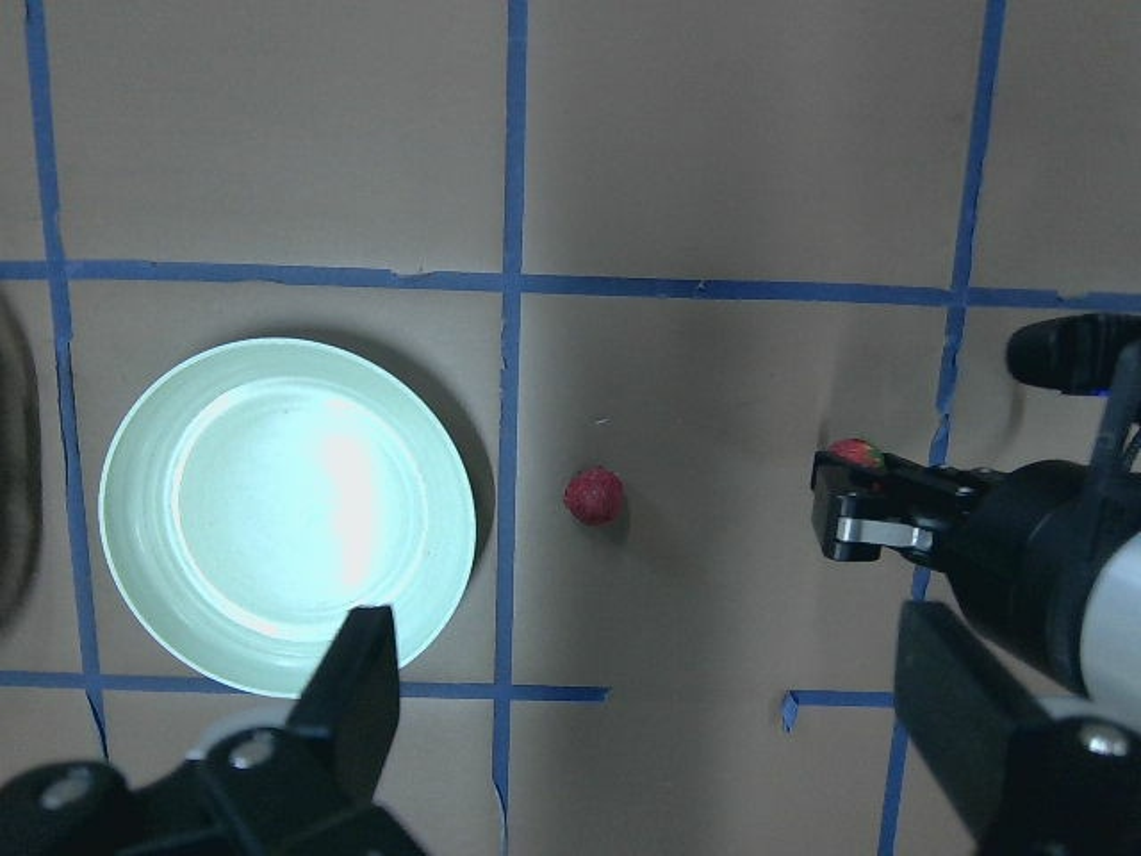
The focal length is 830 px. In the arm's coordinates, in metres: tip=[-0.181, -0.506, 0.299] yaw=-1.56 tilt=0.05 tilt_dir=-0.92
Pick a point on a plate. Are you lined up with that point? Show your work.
Plate: pixel (282, 489)
Going straight down, the gripper lands at: (598, 398)
Error right in the image ≈ -0.173 m
Error up in the image ≈ -0.046 m
Image right, in the arm's axes = (cos(yaw), sin(yaw)) = (cos(-1.56), sin(-1.56)) = (0.011, -1.000)
Image up, in the arm's axes = (-sin(yaw), cos(yaw)) = (1.000, 0.011)
Move = error right · image right + error up · image up = -0.173 · (0.011, -1.000) + (-0.046) · (1.000, 0.011) = (-0.048, 0.172) m
New position = tip + move = (-0.181, -0.506) + (-0.048, 0.172) = (-0.229, -0.334) m
Length of the move = √((-0.048)² + 0.172²) = 0.179 m
Lined up (within 0.02 m)? 0.179 ≥ 0.02, so no
